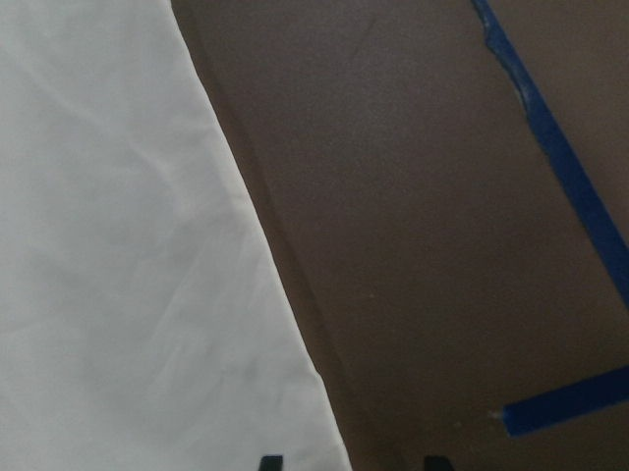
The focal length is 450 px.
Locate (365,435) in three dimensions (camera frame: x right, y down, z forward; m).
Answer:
(0.017, 0.071, 0.161)

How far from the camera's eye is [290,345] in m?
0.17

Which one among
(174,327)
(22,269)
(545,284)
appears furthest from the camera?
(22,269)

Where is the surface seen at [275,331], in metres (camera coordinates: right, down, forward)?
(-0.015, 0.037, 0.174)

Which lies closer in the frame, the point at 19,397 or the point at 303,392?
the point at 303,392

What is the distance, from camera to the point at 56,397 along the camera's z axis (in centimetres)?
18.5

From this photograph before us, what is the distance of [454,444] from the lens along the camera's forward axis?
155mm

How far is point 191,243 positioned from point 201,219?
0.037 feet

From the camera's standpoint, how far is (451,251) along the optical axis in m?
0.17

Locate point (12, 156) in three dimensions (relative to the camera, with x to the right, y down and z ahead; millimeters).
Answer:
(-150, -38, 224)

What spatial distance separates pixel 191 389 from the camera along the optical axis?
175 millimetres

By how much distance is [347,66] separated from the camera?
0.20 meters

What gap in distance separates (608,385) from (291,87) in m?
0.17

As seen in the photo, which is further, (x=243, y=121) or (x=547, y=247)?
(x=243, y=121)

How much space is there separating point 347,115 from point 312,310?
8.5 centimetres

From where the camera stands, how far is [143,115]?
0.706 feet

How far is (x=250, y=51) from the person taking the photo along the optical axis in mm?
215

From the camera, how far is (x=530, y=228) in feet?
0.56

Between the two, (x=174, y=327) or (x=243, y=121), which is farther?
(x=243, y=121)

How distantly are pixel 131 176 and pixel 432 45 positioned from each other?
147 millimetres

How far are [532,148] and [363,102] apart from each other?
7.1 centimetres

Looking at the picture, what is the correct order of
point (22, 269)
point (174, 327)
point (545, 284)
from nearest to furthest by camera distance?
1. point (545, 284)
2. point (174, 327)
3. point (22, 269)

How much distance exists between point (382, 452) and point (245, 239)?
9.5 cm
